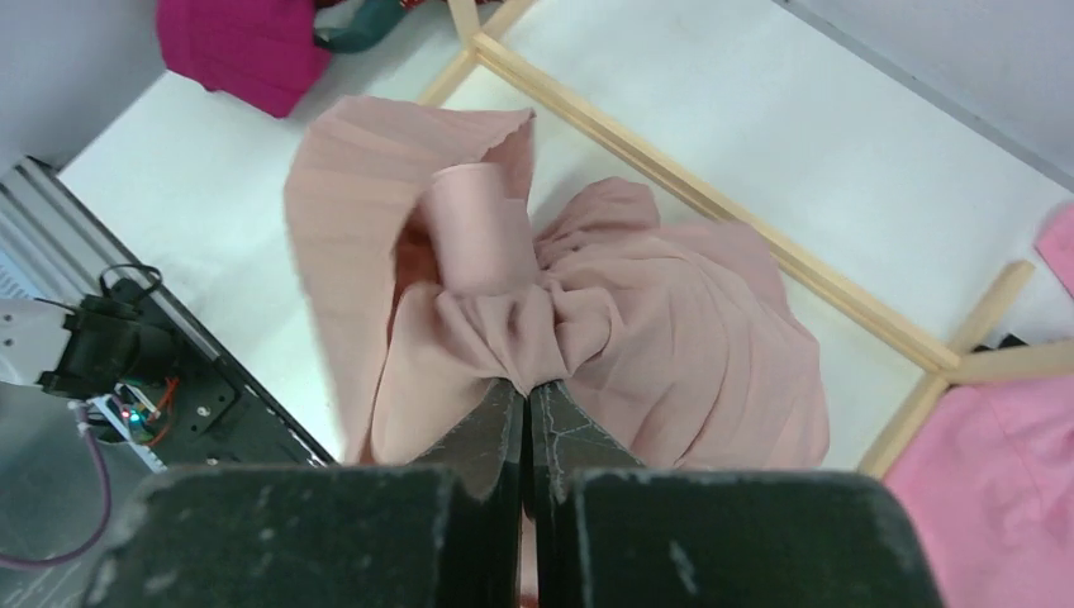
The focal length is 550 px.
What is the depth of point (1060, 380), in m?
0.472
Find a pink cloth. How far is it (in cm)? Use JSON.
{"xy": [632, 307], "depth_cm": 15.6}
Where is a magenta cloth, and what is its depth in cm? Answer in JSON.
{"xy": [236, 43], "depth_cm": 55.6}
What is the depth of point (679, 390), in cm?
16.7
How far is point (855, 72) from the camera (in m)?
0.599
